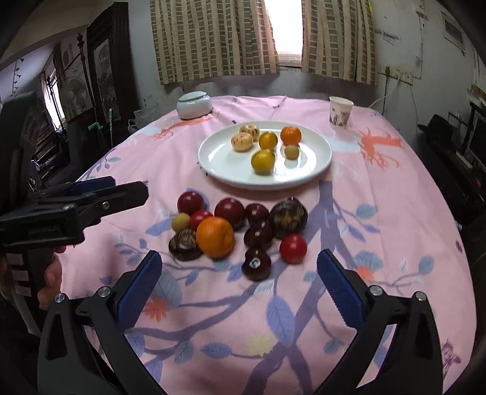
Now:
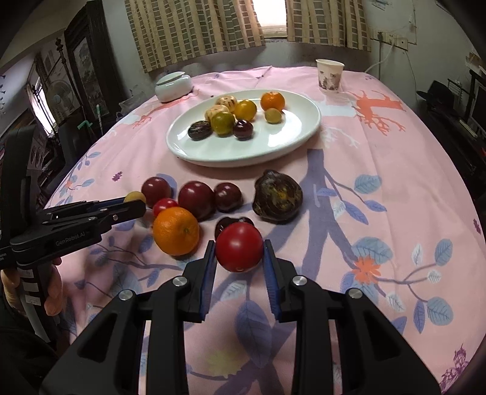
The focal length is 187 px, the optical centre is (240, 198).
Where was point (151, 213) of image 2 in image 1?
[187, 221]
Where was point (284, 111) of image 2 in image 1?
[300, 144]
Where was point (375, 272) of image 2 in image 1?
[370, 277]
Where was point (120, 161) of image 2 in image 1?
[145, 170]
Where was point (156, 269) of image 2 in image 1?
[195, 270]
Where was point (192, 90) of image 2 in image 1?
[211, 111]
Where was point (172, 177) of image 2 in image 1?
[203, 192]
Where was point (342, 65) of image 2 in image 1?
[352, 104]
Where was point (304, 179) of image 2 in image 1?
[317, 205]
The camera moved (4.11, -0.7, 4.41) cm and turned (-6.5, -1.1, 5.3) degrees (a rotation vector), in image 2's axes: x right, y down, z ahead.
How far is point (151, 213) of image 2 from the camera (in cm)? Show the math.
In image 1: (187, 221)
Lens distortion: too large to triangulate
Depth ≈ 21.3 cm
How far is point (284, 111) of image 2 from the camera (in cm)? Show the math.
In image 1: (300, 144)
Lens distortion: too large to triangulate
Depth ≈ 31.8 cm
